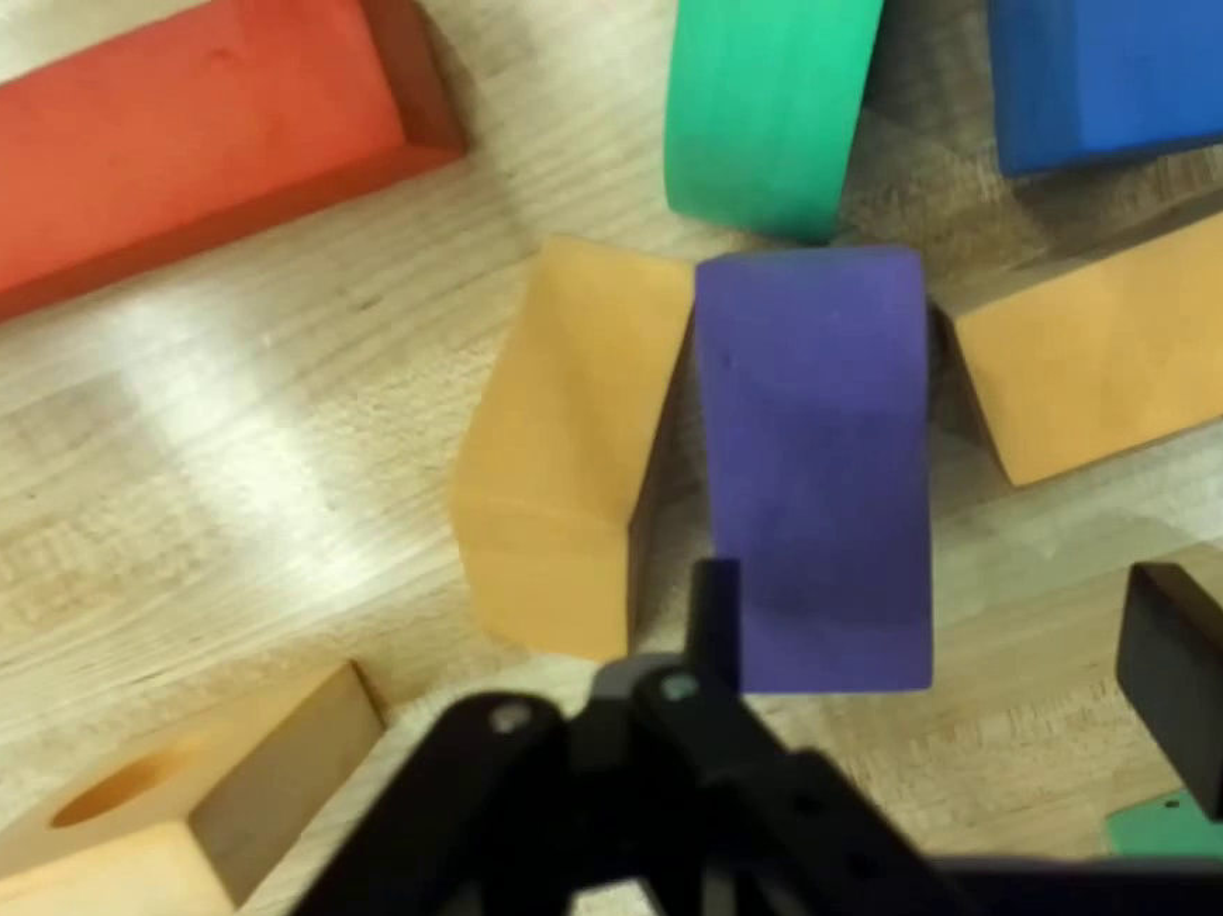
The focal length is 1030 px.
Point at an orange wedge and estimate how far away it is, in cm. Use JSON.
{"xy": [569, 466], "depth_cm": 21.5}
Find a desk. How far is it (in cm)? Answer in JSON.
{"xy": [273, 550], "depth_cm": 26.8}
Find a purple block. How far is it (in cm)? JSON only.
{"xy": [821, 472], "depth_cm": 18.5}
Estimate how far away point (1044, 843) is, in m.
0.272
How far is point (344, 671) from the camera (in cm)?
26.5
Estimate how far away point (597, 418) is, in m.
0.220
